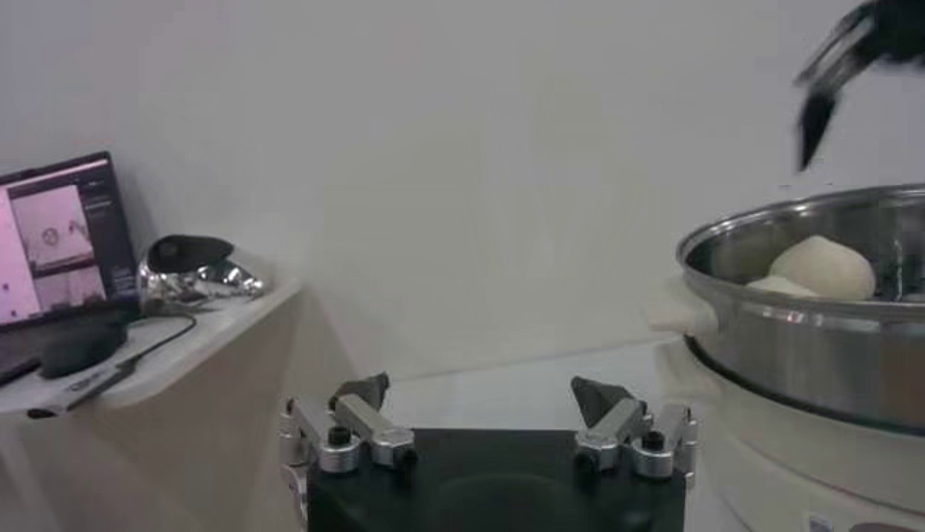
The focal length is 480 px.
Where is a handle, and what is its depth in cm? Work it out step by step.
Pixel: (675, 311)
Opposite edges: (662, 330), (698, 296)
Size in the image = √((698 - 662)² + (330 - 296)²) = 50 px
Real size ≈ 3.7 cm
Depth = focal length · real size / size in the image = 480 · 3.7 / 50 = 35.5 cm
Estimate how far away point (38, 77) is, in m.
0.70
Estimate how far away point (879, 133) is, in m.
0.63
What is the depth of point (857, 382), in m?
0.25
